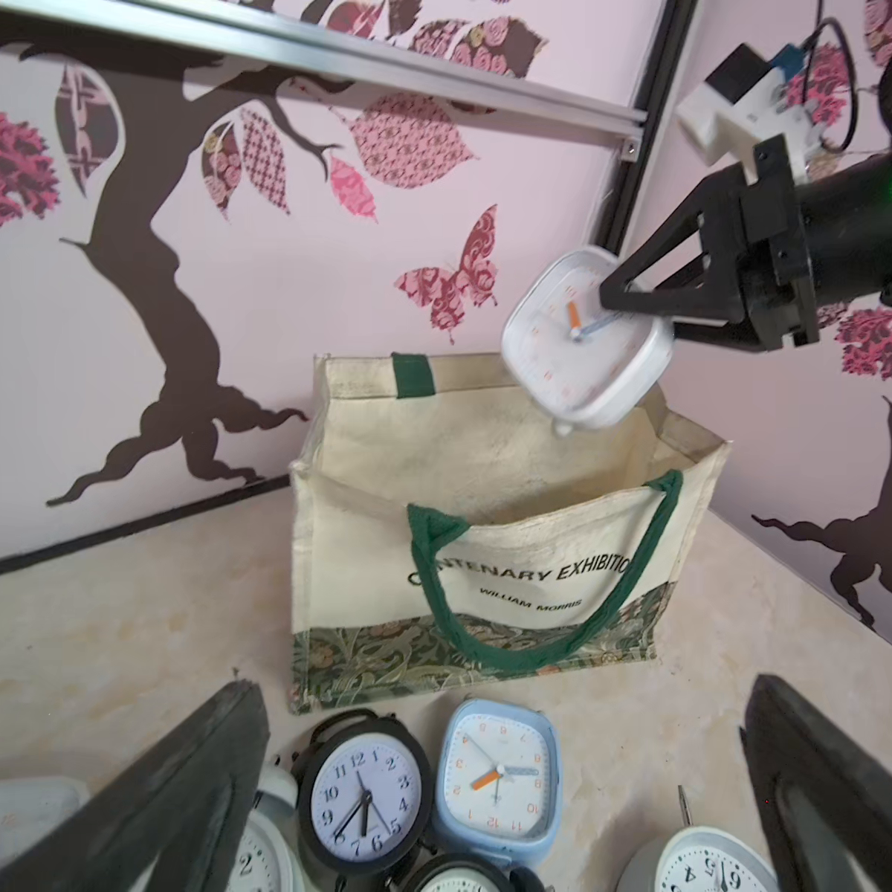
Gripper aimed at the green handle at column 438, row 528, within 4.2 centimetres? Reply YES or NO. -> NO.
How far does the arm still need to advance before the fingertips are even with the green handle at column 438, row 528? -> 16.1 centimetres.
How far is it, along the gripper's heading, from the fingertips to the canvas bag at column 493, row 543? -> 17.6 centimetres.
